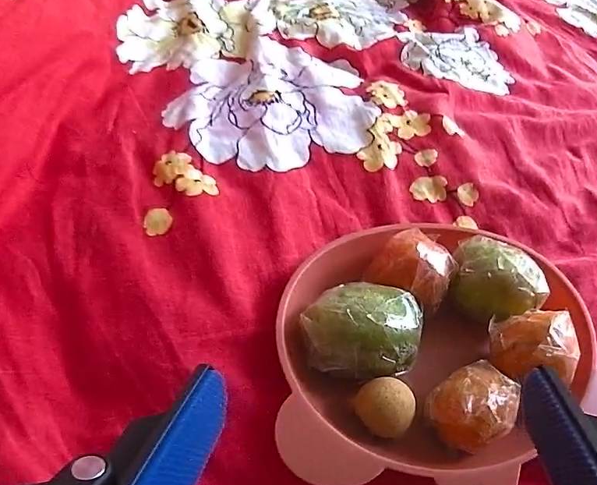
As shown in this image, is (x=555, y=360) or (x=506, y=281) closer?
(x=555, y=360)

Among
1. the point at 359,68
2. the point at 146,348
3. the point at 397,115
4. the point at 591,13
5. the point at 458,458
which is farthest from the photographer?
the point at 591,13

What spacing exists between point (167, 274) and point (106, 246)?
0.137 feet

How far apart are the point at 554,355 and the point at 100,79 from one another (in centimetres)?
36.5

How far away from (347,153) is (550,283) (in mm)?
145

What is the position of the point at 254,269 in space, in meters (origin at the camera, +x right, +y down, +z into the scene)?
(-0.022, 0.013, 0.241)

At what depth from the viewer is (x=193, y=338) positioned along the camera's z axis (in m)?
0.21

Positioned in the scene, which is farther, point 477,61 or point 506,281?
point 477,61

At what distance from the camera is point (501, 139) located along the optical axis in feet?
1.02

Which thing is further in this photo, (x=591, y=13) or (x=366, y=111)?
(x=591, y=13)

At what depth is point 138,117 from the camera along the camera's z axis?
0.32 meters

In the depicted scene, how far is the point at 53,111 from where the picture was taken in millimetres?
302

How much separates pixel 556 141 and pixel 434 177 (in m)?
0.12

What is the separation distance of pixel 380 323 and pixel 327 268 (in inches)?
1.97

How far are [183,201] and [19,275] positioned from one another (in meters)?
0.10

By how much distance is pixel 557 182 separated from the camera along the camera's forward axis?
0.29 metres

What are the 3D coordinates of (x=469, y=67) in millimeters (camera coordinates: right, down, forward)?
(145, -154, 380)

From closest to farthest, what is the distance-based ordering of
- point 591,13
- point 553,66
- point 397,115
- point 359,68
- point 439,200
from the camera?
point 439,200
point 397,115
point 359,68
point 553,66
point 591,13

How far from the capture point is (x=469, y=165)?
0.29m

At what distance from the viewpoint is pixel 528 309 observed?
0.21m

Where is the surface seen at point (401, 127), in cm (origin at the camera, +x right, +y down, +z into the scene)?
(6.9, -7.8, 31.4)

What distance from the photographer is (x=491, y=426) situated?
17.4 cm

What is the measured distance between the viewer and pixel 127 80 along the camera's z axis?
1.167 feet
